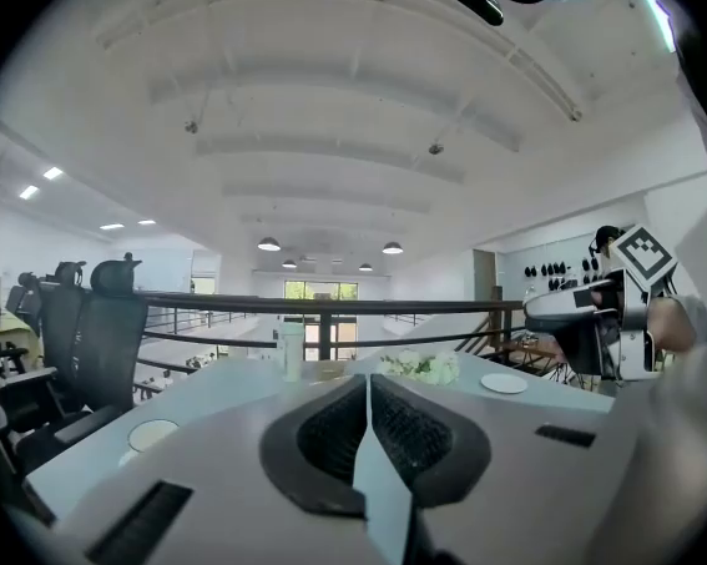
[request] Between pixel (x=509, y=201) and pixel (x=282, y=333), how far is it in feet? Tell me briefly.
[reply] The distance is about 12.9 ft.
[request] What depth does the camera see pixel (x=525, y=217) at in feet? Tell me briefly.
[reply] Maybe 7.5 ft.
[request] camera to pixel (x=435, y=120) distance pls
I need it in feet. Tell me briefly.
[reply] It's 7.3 ft away.
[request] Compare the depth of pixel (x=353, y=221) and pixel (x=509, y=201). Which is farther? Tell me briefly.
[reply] Pixel (x=353, y=221) sits farther back.
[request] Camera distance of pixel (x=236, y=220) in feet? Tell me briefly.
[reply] 15.3 ft or so.
